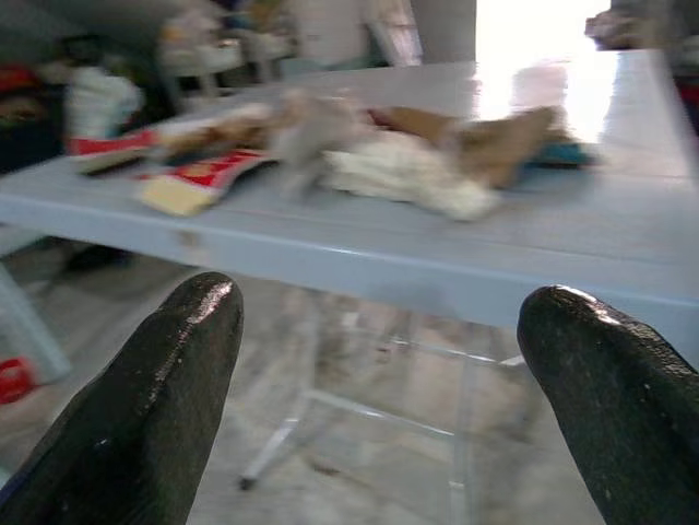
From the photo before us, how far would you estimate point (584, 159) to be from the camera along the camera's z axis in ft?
1.169

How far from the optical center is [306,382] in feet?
3.152

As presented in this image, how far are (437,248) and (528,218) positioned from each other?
0.234 ft

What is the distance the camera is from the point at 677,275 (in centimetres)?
22.8

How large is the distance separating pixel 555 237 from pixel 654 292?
6.8 centimetres

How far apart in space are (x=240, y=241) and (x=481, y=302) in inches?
7.01

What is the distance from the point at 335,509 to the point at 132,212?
0.745 m

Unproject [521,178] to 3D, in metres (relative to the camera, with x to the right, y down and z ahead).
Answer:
(0.135, -0.066, 0.354)

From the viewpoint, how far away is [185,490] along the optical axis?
0.070 meters

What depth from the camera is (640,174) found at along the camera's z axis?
0.339 metres

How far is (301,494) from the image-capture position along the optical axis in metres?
0.920

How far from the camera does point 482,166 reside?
35.1cm

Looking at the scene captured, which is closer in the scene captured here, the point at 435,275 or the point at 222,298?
the point at 222,298

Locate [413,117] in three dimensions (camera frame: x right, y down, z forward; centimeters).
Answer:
(6.6, -15.5, 47.9)

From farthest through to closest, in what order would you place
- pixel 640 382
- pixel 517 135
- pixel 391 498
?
pixel 391 498 → pixel 517 135 → pixel 640 382

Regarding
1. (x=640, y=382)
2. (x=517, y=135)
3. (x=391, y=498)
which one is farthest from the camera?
(x=391, y=498)

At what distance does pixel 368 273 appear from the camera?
284 mm

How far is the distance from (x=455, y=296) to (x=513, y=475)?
0.802m

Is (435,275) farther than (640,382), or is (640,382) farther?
(435,275)

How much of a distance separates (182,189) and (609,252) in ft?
1.083

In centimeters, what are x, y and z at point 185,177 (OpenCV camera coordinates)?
(-15.0, -7.5, 40.0)

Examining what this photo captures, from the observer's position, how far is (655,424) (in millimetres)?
64

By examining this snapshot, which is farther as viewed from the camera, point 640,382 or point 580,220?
point 580,220
